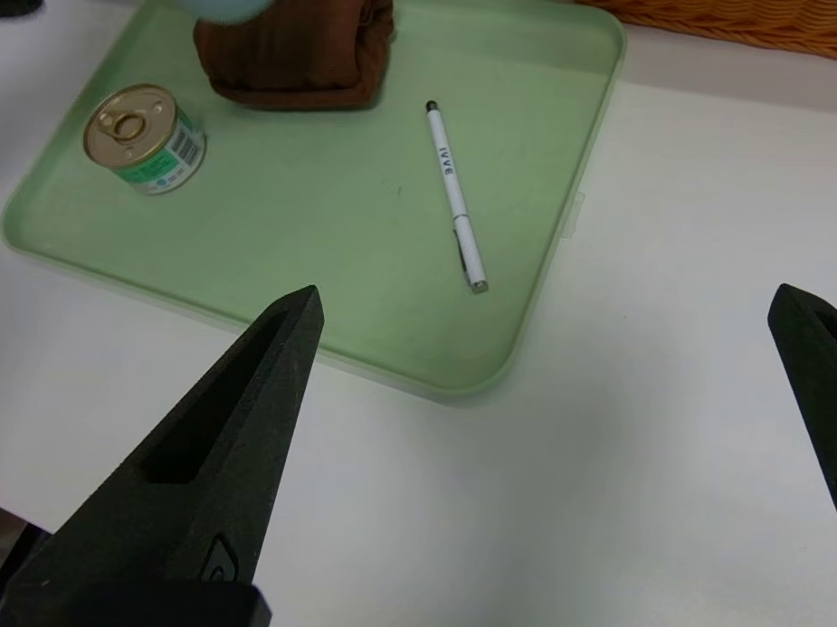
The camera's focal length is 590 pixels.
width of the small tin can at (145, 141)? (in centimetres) 7.4 cm
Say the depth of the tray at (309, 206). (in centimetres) 37.0 cm
